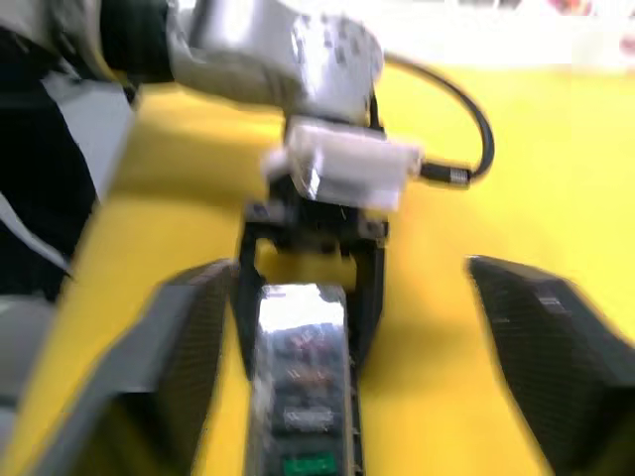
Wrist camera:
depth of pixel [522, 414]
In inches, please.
I'd say 3.1 in.
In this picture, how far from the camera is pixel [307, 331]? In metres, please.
Somewhere near 0.145 m.
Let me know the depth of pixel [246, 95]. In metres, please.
The depth is 0.202 m.
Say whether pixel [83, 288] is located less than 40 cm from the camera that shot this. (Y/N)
Y
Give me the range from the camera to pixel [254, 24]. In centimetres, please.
Its depth is about 18.0 cm.
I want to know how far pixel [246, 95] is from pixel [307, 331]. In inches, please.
5.0 in
